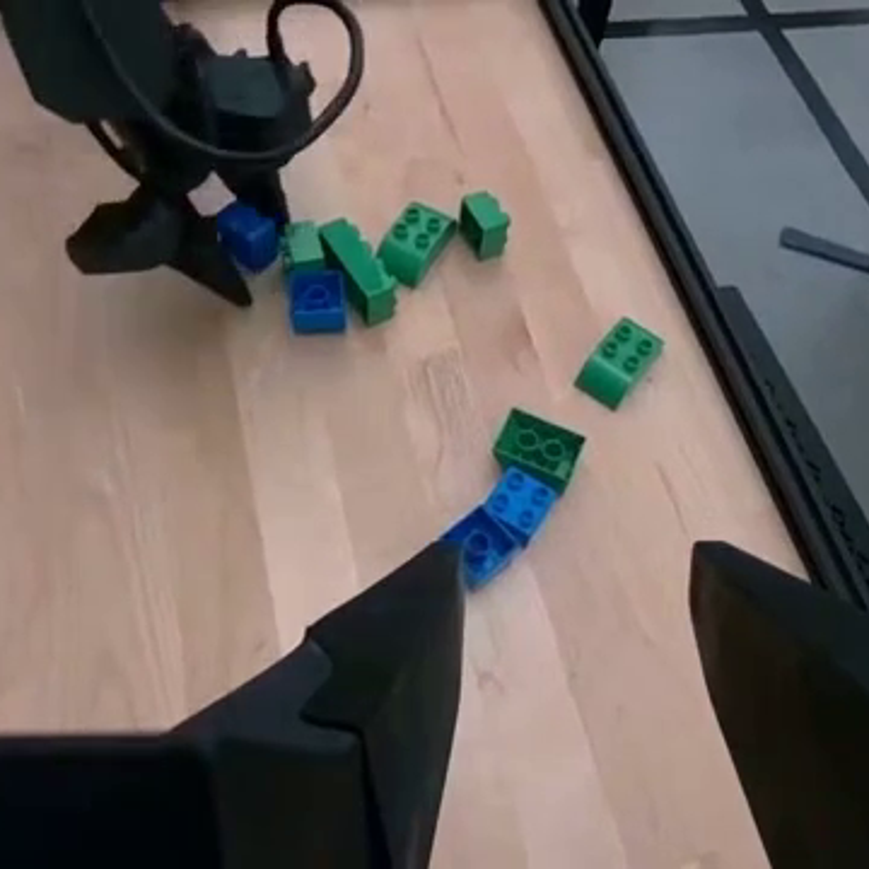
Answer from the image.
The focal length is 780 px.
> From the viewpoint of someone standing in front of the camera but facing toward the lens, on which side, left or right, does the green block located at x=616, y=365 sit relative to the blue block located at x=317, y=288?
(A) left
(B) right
A
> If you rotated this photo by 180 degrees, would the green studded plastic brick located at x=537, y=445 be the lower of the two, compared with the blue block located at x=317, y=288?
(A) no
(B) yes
A
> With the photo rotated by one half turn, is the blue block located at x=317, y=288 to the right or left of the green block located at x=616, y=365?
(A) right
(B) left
A
